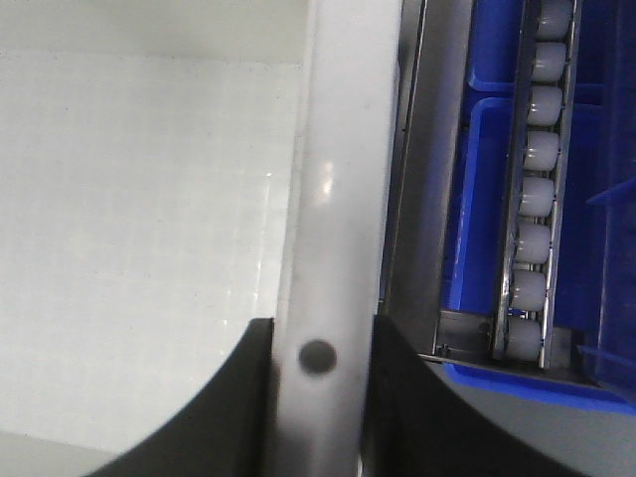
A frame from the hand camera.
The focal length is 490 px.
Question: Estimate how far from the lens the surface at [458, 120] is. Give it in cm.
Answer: ~36.3 cm

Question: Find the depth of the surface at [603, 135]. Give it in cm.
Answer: ~35.5 cm

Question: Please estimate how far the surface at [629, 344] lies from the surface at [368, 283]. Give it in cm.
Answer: ~24.9 cm

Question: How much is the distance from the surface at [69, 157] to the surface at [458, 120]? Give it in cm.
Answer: ~27.3 cm

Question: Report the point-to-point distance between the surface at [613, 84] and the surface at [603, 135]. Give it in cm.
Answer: ~3.7 cm

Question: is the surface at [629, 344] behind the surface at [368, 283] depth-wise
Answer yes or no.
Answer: Yes

